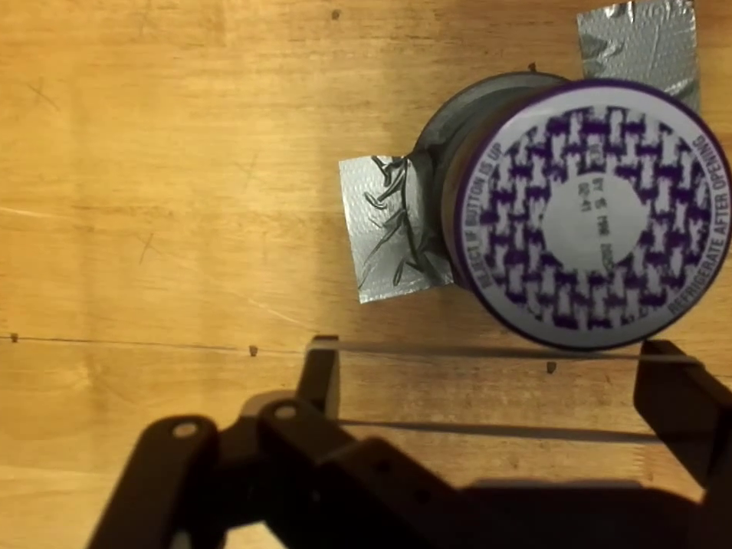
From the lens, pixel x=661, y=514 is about 88 millimetres away.
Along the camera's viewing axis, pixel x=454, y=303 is 280 millimetres out.
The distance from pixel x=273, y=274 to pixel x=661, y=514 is 225 millimetres.
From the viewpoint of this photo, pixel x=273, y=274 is 289 millimetres away.
